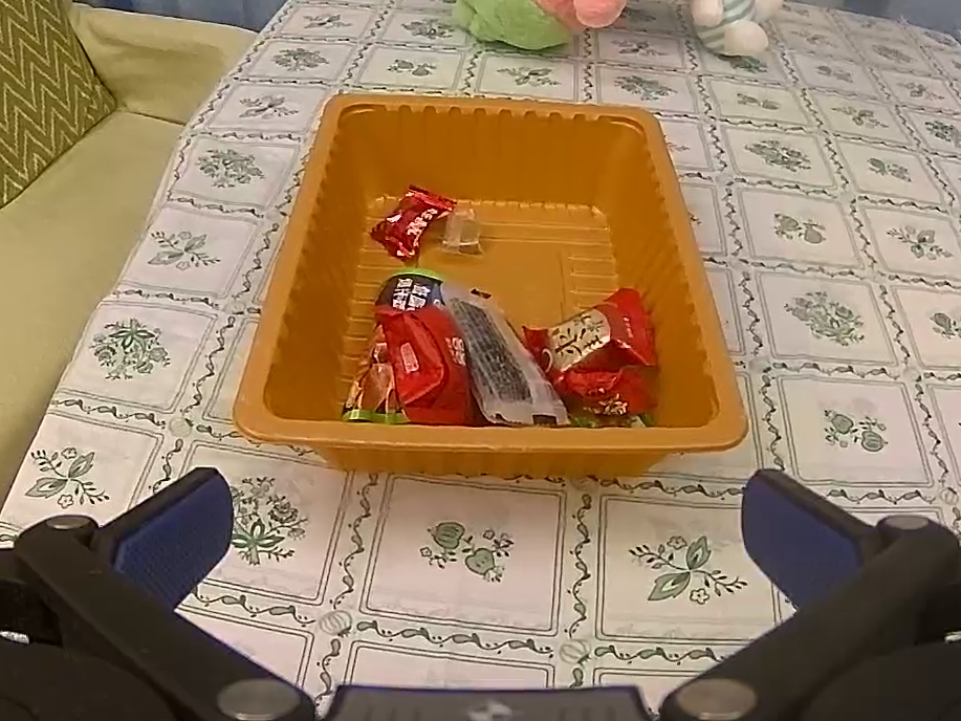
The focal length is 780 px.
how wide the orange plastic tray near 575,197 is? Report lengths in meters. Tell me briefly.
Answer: The orange plastic tray near 575,197 is roughly 0.214 m across.
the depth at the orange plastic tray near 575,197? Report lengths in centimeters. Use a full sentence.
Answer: Measured from the camera, the orange plastic tray near 575,197 is 52.1 cm away.
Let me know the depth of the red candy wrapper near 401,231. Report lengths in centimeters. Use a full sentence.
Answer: The estimated depth of the red candy wrapper near 401,231 from the camera is 47.6 cm.
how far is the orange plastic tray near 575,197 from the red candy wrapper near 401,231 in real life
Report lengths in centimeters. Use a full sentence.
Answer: The orange plastic tray near 575,197 lies at a distance from the red candy wrapper near 401,231 of about 12.3 cm.
